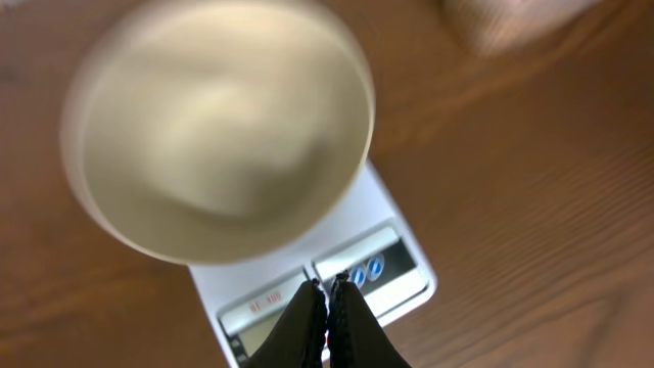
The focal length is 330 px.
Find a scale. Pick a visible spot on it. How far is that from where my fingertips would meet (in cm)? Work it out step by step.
Where the fingertips would meet: at (326, 302), depth ≈ 9.5 cm
Scale: at (362, 241), depth ≈ 24.3 cm
Forward = object depth - fingertip depth = 24.3 - 9.5 = 14.8 cm
Right of the fingertips ≈ 2.5 cm
Down from the fingertips ≈ 0.8 cm
Total distance = sqrt(forward^2 + right^2 + down^2) = sqrt(14.8^2 + 2.5^2 + 0.8^2) = 15.0 cm
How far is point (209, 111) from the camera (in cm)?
25.4
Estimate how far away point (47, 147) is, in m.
0.294
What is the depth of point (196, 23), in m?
0.216
